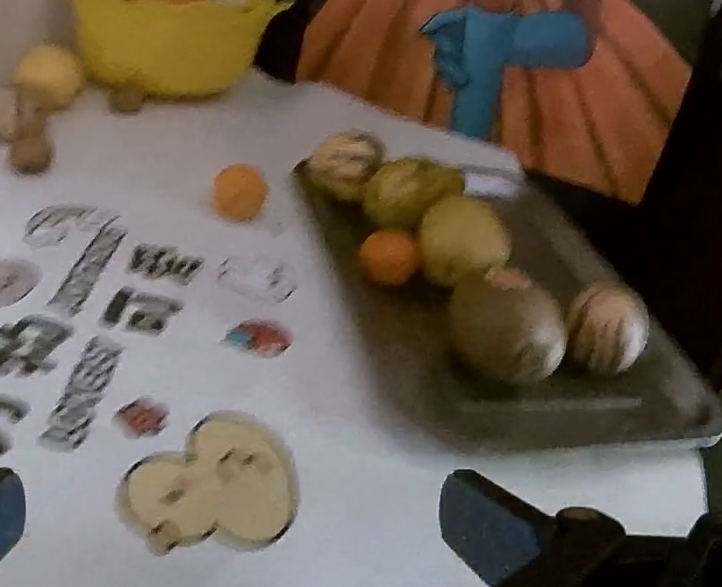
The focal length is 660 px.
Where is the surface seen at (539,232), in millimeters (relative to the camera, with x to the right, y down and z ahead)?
(139, -47, 488)

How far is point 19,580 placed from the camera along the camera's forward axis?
0.160m

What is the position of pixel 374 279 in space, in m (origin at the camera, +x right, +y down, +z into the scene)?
(0.008, -0.008, 0.369)

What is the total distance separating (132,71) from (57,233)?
0.254m

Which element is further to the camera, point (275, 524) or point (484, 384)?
point (484, 384)

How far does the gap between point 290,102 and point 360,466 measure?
478mm

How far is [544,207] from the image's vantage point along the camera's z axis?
50.2 cm

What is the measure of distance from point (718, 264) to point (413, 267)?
2.611 ft

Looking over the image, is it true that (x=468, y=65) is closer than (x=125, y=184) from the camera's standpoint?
No

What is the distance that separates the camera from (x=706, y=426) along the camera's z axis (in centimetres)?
30.8

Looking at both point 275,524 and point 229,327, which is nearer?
point 275,524

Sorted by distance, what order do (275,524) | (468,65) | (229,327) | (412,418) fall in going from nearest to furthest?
(275,524) < (412,418) < (229,327) < (468,65)

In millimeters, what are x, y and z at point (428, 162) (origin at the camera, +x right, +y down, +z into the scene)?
(46, -85, 419)

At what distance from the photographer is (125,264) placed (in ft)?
1.052

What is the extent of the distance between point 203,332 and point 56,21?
1.432 feet

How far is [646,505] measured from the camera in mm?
272

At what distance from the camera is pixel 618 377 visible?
351mm

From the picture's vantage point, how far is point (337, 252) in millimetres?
372

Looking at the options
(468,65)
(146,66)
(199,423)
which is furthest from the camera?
(468,65)

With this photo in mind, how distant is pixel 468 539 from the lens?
0.415 ft

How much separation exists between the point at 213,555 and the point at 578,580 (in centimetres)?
14.5

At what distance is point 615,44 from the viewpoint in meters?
0.890

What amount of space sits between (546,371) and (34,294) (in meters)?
0.246
